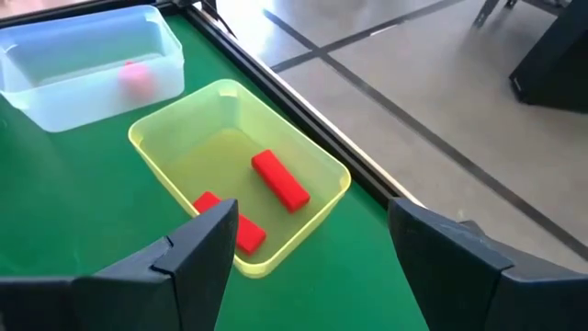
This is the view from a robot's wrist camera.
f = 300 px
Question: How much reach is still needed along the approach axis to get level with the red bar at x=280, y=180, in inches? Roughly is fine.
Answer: ~8 inches

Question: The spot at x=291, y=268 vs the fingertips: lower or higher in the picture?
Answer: lower

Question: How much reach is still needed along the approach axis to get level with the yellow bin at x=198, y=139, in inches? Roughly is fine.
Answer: ~9 inches

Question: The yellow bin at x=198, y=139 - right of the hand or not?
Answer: no

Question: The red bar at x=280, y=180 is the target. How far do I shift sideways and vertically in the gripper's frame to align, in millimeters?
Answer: 23 millimeters to the left, 71 millimeters down

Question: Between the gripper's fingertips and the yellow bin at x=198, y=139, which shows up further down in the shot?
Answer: the gripper's fingertips

